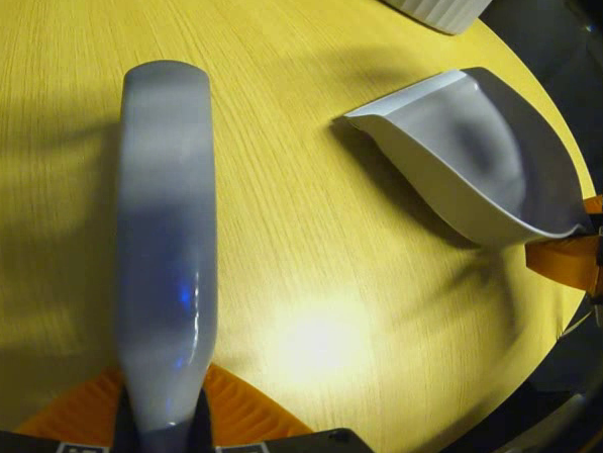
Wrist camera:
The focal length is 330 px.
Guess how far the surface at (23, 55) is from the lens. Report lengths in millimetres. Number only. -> 132
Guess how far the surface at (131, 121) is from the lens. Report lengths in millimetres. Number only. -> 90
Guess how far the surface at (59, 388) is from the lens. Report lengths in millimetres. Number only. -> 113
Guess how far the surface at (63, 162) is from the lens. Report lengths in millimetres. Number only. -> 135
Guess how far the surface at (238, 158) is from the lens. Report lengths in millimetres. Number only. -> 181
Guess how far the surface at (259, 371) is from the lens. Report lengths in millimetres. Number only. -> 164
